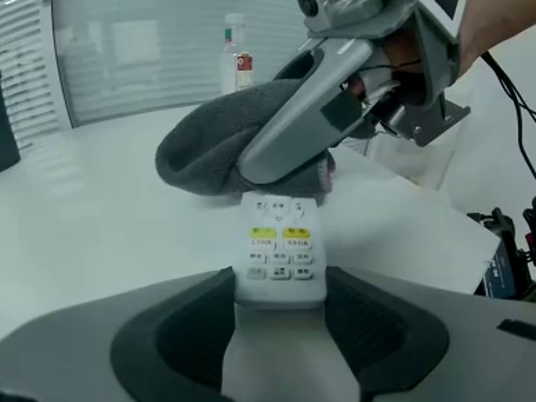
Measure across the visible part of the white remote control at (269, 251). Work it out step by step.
True size: about 4.4 cm
Edges: (239, 251), (325, 251)
Size in the image = 325 - 239 = 86 px
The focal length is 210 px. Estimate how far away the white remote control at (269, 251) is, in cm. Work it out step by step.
Distance from the camera = focal length * true size / size in the image = 210 * 4.4 / 86 = 10.7 cm
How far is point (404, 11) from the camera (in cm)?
7.4
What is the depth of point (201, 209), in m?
0.16
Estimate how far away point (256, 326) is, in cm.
9.0
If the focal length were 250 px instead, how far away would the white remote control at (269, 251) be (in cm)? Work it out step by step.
Distance from the camera = focal length * true size / size in the image = 250 * 4.4 / 86 = 12.8 cm
